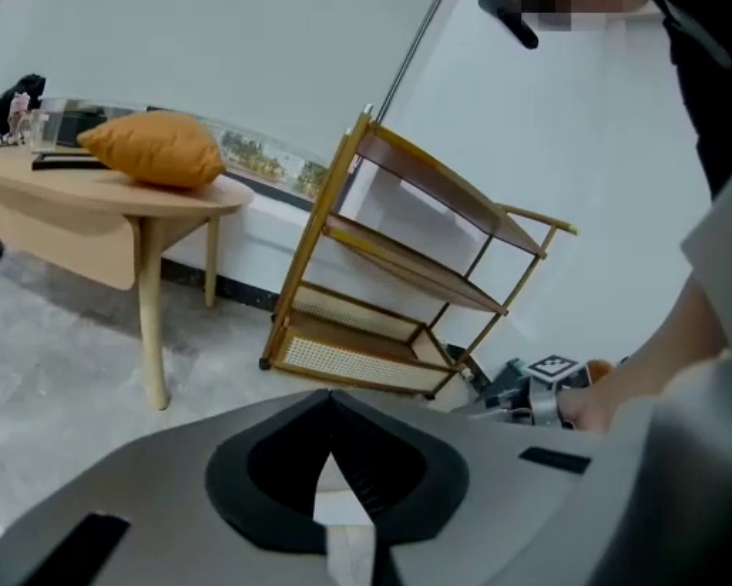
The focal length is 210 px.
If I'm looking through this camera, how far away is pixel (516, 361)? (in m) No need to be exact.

0.90 meters

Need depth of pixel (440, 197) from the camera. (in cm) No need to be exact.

66 centimeters

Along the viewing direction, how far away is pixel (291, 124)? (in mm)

631 millimeters

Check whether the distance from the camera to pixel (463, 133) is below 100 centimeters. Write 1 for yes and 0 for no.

1

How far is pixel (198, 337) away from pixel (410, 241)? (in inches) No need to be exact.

32 inches

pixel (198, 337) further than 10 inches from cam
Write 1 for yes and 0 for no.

1

